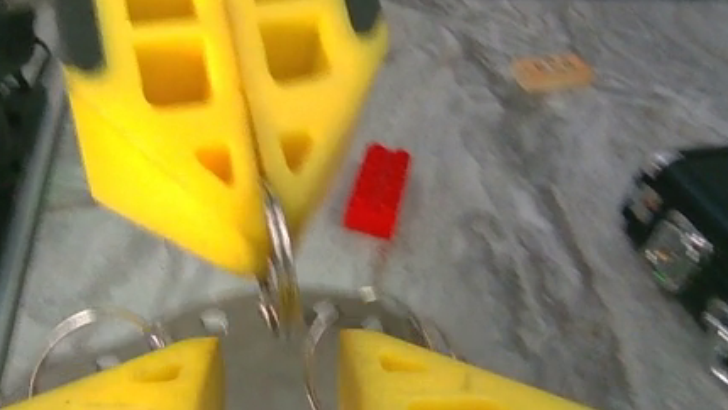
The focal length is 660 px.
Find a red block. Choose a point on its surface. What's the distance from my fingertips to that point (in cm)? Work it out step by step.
Where the fingertips would meet: at (282, 366), depth ≈ 9.3 cm
Red block: at (376, 199), depth ≈ 40.2 cm
Ahead = object depth - fingertip depth = 40.2 - 9.3 = 30.9 cm
Right of the fingertips ≈ 6.1 cm
Down from the fingertips ≈ 1.5 cm
Straight-line distance = √(ahead² + right² + down²) = √(30.9² + 6.1² + 1.5²) = 31.5 cm
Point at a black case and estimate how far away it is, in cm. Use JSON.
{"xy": [718, 217], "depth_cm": 34.4}
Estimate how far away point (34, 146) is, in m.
0.443
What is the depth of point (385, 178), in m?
0.418
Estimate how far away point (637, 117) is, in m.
0.526
